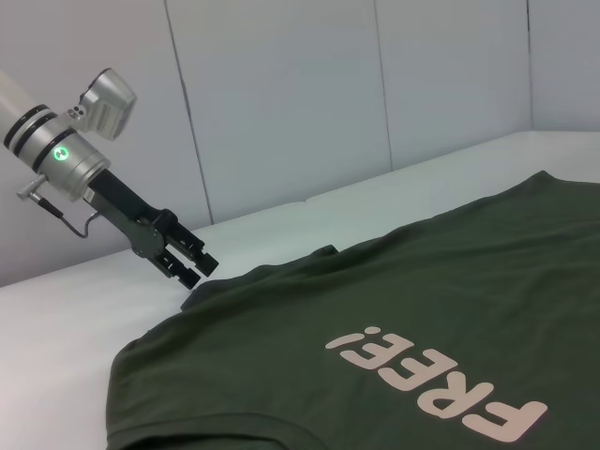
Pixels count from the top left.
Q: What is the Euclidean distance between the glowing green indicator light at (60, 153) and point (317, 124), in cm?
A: Somewhere around 54.4 cm.
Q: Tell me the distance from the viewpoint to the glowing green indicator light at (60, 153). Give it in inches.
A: Estimated at 22.0 in.
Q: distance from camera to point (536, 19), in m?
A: I'd say 1.201 m.
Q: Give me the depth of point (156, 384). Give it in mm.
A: It's 444 mm away.
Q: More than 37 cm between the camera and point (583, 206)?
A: Yes
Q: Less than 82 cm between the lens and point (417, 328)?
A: Yes
